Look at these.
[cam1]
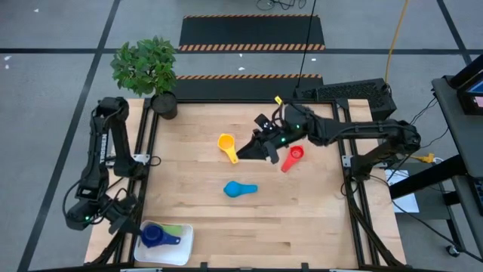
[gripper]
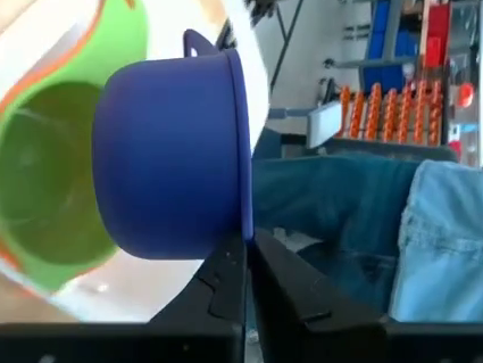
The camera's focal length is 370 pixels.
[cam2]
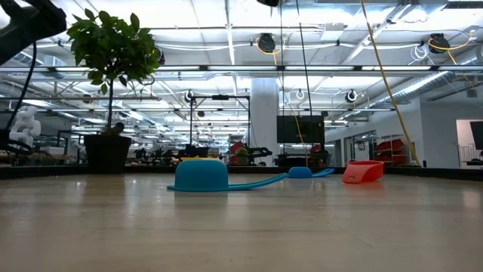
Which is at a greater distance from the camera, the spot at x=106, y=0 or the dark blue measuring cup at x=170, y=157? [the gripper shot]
The spot at x=106, y=0
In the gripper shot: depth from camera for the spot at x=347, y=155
0.737 m
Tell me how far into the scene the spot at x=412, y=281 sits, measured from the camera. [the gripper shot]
0.597 m
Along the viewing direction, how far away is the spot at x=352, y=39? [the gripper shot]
4.190 m
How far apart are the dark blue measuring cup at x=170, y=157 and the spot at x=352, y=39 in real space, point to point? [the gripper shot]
4.542 m
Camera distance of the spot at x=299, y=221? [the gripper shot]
0.732 m
